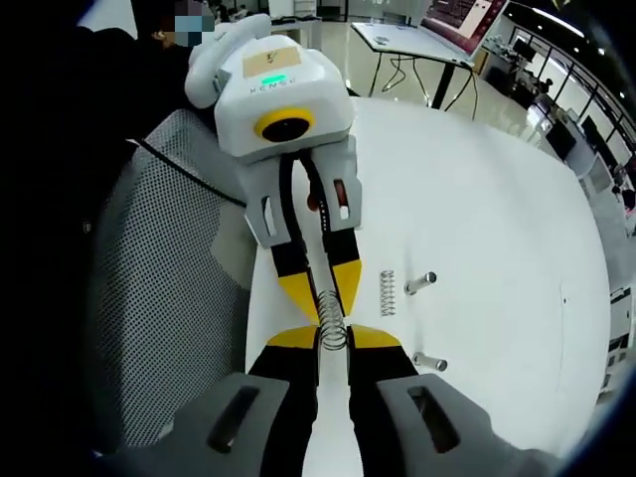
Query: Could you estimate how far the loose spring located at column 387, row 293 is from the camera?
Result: In camera coordinates, the loose spring located at column 387, row 293 has a depth of 232mm.
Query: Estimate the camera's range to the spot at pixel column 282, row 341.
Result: The range from the camera to the spot at pixel column 282, row 341 is 89mm.
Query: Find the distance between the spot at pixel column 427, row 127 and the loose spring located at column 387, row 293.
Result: The distance from the spot at pixel column 427, row 127 to the loose spring located at column 387, row 293 is 357mm.
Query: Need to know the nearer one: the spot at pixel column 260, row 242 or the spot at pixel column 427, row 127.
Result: Between the spot at pixel column 427, row 127 and the spot at pixel column 260, row 242, the nearer to the camera turns out to be the spot at pixel column 260, row 242.
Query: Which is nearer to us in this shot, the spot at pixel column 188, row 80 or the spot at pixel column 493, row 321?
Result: Depth-wise, of the spot at pixel column 188, row 80 and the spot at pixel column 493, row 321, the nearer is the spot at pixel column 188, row 80.
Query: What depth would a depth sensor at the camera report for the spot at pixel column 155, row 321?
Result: Looking through the camera, the spot at pixel column 155, row 321 is about 137mm away.
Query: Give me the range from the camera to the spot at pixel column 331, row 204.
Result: The spot at pixel column 331, row 204 sits 141mm from the camera.
